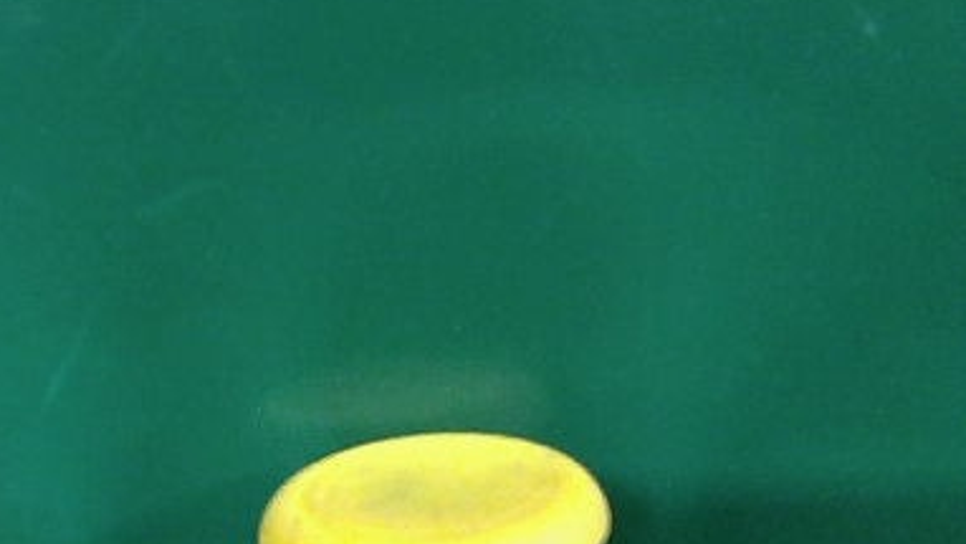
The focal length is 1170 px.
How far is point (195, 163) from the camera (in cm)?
13.7
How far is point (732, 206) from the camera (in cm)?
13.8
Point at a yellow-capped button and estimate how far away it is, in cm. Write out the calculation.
Location: (436, 535)
Endpoints: (261, 536), (608, 536)
Size in pixels = 608 - 261 = 347 px
True size: about 3.8 cm
Depth = focal length * true size / size in pixels = 1170 * 3.8 / 347 = 12.8 cm
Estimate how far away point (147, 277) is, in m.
0.14
